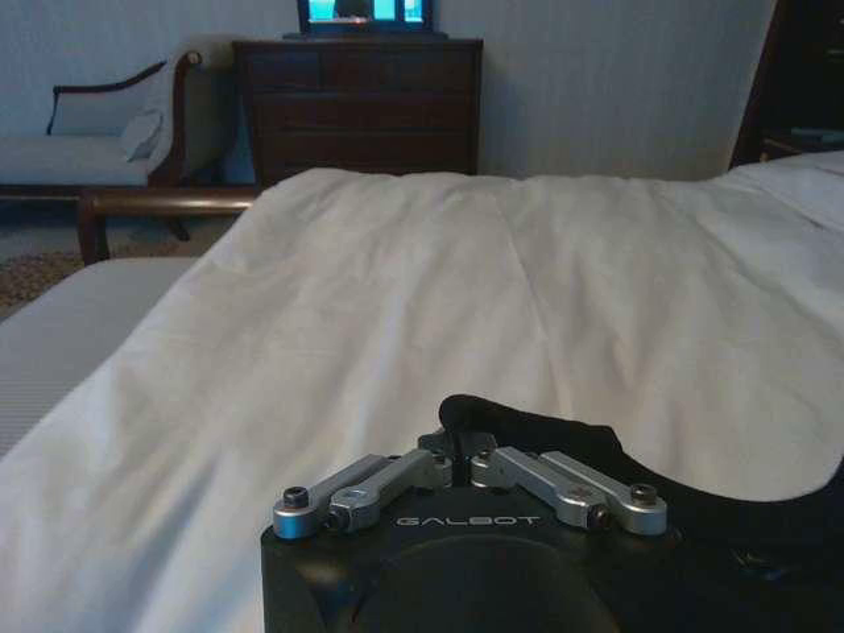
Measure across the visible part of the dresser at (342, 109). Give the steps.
Actual size ~ 111.6 cm
Opposite edges: (247, 113), (479, 105)
Apparent size = sqrt((479 - 247)**2 + (113 - 105)**2) = 232 px
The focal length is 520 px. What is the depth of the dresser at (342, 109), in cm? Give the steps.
Depth = focal length * actual size / apparent size = 520 * 111.6 / 232 = 250.1 cm
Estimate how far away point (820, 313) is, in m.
0.635
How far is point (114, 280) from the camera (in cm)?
111.8
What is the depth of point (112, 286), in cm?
109.1
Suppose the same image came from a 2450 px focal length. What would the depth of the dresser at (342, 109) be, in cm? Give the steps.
Depth = focal length * actual size / apparent size = 2450 * 111.6 / 232 = 1178.5 cm
